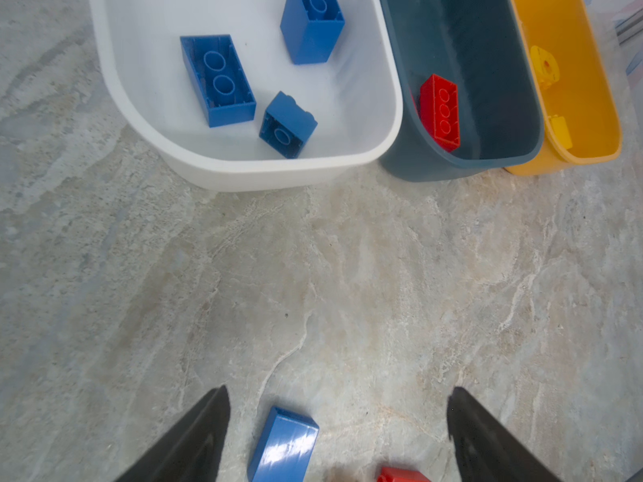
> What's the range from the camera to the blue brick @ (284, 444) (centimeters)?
Approximately 16.8 cm
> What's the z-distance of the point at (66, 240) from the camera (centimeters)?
Approximately 16.2 cm
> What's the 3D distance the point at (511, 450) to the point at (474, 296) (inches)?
Approximately 9.1 in
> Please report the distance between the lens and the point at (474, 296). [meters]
Approximately 0.264 m
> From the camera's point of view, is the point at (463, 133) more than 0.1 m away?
Yes
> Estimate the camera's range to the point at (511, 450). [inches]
Approximately 2.4 in
